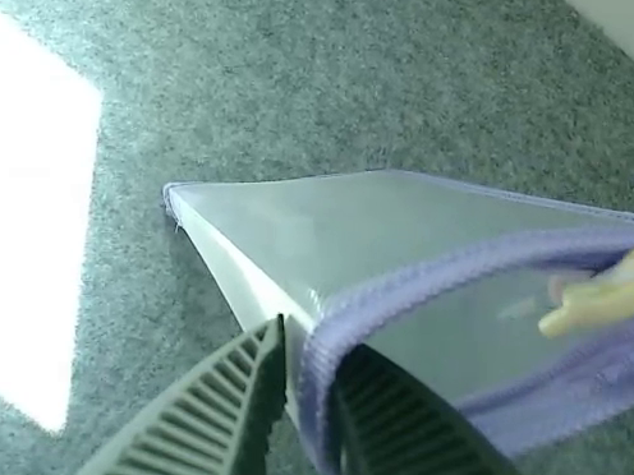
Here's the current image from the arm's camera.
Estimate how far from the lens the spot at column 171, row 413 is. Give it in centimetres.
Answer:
Around 10.1 centimetres
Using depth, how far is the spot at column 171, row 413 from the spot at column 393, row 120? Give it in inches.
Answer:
Around 10.7 inches
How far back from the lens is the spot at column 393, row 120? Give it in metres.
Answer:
Around 0.344 metres
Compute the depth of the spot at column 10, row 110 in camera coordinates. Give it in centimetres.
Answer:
Around 28.1 centimetres
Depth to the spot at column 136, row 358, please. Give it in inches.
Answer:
Around 10.5 inches
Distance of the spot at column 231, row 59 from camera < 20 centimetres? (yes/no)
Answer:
No
